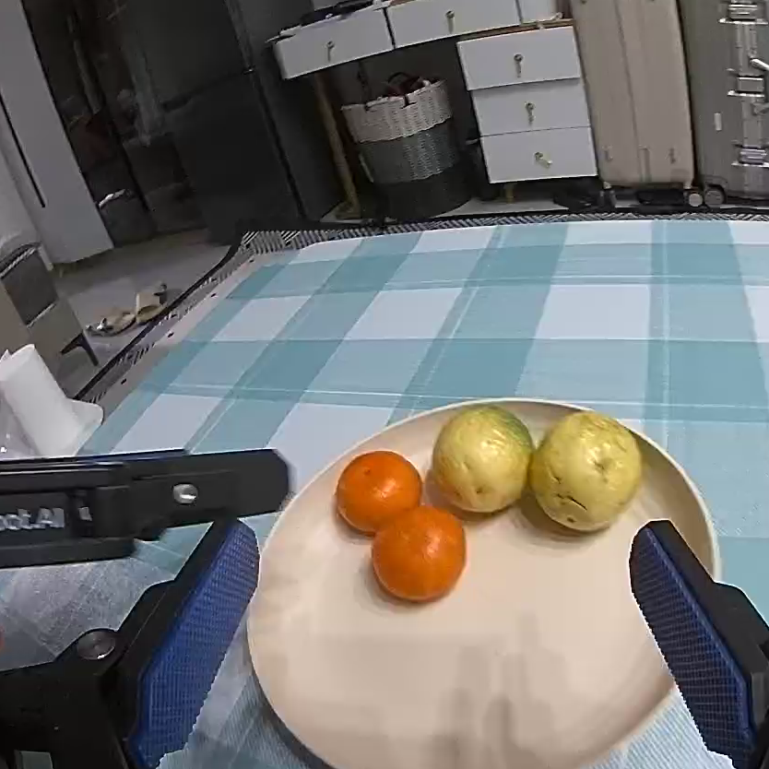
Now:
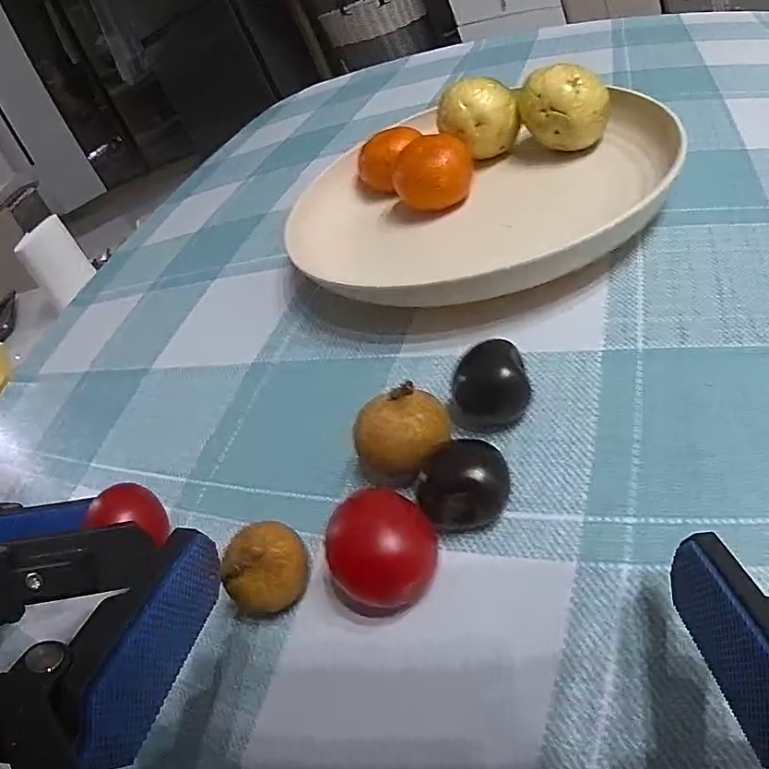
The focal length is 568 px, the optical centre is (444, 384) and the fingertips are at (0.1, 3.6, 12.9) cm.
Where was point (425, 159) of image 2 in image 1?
[411, 552]
